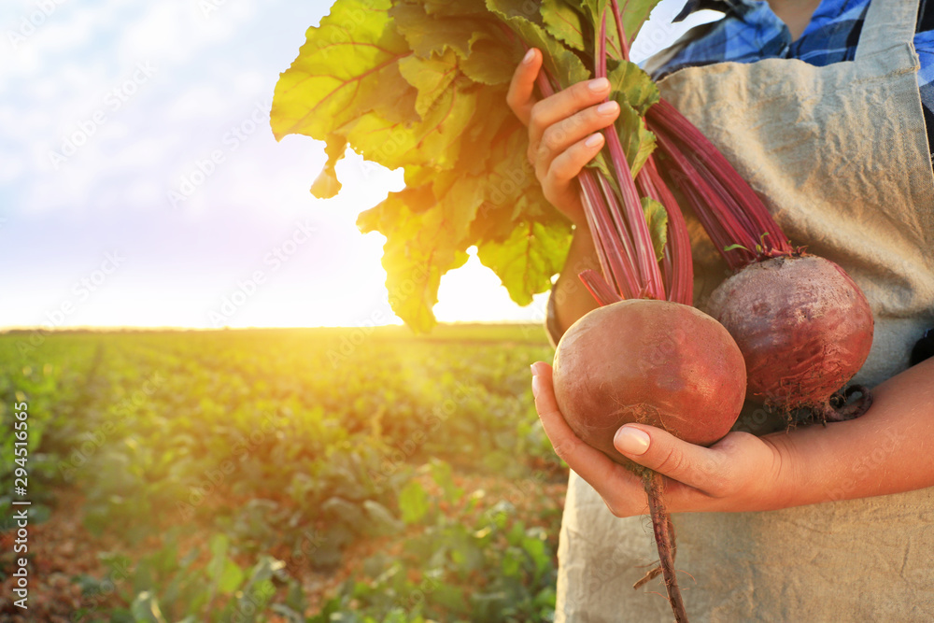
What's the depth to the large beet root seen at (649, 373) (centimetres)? 38.0
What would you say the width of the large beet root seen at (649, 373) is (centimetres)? 11.5
